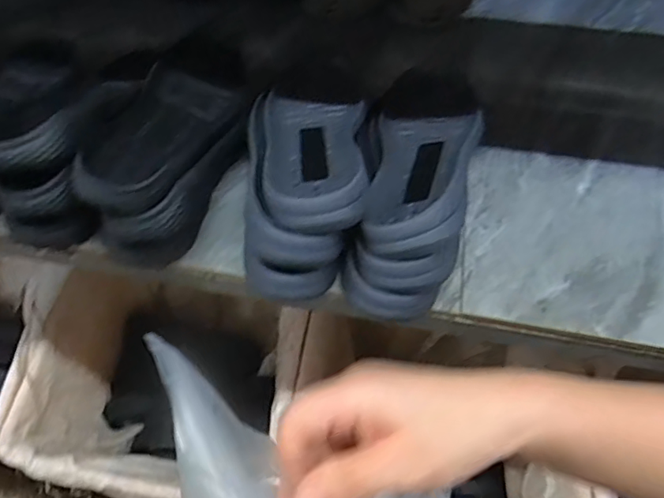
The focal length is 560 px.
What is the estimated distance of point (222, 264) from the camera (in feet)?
1.886

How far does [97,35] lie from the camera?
97.3 centimetres

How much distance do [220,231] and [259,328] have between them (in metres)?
0.764

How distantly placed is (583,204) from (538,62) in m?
0.513

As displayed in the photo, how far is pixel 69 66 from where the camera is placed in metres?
0.678

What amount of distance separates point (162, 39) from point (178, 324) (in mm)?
683

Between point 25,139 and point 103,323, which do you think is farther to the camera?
point 103,323

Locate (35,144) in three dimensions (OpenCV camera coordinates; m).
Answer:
(-0.271, -0.095, 0.492)

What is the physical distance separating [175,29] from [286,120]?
50.7 centimetres

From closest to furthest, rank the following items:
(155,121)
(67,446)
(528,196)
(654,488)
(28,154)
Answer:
(654,488)
(28,154)
(155,121)
(528,196)
(67,446)

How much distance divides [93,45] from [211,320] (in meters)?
0.676

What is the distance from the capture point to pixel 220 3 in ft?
3.208

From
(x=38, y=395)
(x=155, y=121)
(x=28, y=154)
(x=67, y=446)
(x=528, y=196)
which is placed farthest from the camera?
(x=67, y=446)

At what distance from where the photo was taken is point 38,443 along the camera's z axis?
0.945 meters

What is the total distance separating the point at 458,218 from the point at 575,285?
0.527 ft

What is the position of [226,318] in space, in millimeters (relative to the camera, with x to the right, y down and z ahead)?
(-256, 167, 1350)

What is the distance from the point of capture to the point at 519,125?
114.0 centimetres

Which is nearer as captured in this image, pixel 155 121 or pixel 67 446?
pixel 155 121

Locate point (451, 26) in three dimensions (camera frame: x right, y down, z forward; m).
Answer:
(0.188, -0.355, 0.894)

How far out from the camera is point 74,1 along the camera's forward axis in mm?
954

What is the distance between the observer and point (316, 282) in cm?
53.1

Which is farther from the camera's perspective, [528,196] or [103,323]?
[103,323]

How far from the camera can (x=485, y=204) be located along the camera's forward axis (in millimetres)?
632
